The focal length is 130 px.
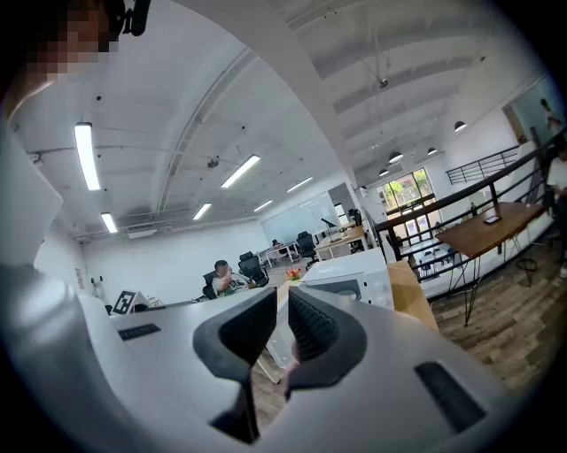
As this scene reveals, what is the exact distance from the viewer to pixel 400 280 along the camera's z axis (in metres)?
0.615

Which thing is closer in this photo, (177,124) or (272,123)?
(177,124)

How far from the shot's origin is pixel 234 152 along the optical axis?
290.4 cm

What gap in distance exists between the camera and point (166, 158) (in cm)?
192.8

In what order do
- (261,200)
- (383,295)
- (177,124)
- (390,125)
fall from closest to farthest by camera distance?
(383,295), (177,124), (390,125), (261,200)

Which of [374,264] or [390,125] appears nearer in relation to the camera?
[374,264]

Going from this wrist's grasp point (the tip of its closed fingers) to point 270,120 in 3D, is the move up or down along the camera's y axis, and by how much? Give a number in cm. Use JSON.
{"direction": "up", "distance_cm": 217.6}

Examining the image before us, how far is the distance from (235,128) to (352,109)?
2.676m

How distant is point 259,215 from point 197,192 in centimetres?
283.9

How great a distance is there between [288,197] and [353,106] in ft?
13.219

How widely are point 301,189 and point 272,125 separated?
326.1 centimetres

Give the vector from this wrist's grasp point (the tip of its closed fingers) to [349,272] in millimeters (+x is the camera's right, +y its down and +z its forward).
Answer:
(306, 170, 450)

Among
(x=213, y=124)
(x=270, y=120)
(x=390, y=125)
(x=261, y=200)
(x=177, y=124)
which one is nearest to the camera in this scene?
(x=177, y=124)

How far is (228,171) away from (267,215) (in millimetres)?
2855

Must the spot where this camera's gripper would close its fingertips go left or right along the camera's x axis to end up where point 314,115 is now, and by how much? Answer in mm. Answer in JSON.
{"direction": "right", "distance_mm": 260}

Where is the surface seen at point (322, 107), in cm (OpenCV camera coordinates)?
(31.2, -93.5, 85.1)

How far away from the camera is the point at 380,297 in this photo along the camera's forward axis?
452 mm

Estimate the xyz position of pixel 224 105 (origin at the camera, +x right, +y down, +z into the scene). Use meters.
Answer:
(-0.971, -1.942, 1.663)

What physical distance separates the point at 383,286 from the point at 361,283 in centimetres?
10.0

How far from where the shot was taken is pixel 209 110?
4.801 ft

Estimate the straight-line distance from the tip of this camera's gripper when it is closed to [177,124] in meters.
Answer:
2.654

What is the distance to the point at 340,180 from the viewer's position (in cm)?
493.2

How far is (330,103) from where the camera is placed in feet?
2.660

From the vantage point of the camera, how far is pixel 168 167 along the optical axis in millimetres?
2105

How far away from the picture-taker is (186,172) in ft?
8.952

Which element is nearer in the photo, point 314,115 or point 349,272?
point 349,272

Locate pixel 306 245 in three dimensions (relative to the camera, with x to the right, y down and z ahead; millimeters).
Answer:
(670, 626, 3834)
